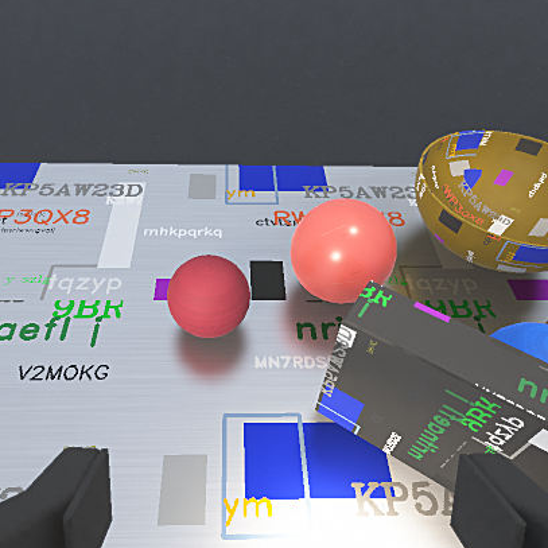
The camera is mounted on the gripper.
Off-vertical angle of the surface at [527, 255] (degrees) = 6
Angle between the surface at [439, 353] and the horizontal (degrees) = 0
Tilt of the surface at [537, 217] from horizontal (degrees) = 39
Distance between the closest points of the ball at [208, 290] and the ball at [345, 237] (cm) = 3
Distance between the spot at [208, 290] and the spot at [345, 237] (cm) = 7
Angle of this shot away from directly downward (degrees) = 43
